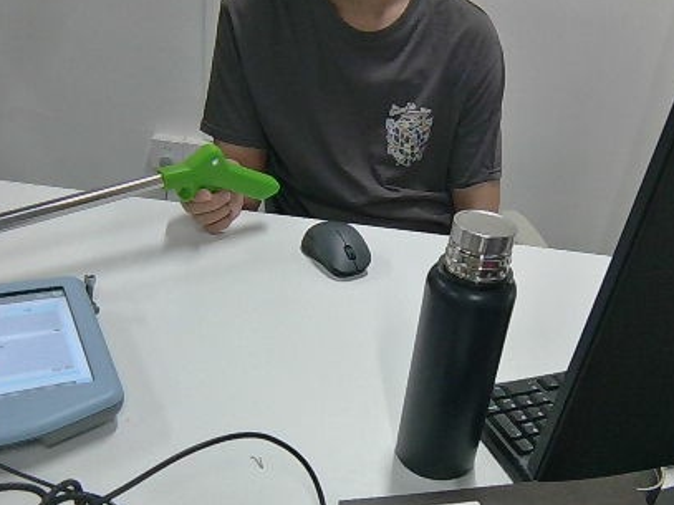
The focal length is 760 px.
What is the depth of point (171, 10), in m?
2.027
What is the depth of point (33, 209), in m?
0.772
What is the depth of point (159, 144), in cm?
219.4
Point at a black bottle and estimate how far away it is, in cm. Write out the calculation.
Position in the image: (469, 300)
Opposite edges: (415, 336), (500, 352)
Size in pixels = sqrt((500 - 415)**2 + (352 - 336)**2) = 86 px
True size ~ 6.7 cm
Distance from the camera = focal length * true size / size in pixels = 760 * 6.7 / 86 = 59.2 cm
